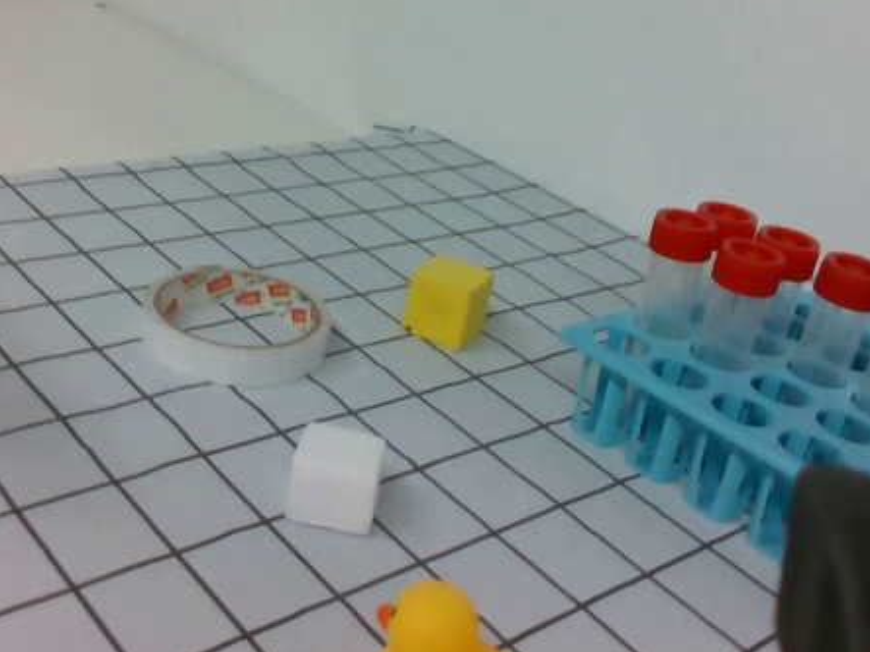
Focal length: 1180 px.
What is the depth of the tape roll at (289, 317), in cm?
56.1
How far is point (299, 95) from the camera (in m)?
1.086
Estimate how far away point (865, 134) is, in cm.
69.7
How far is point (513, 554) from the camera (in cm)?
47.2
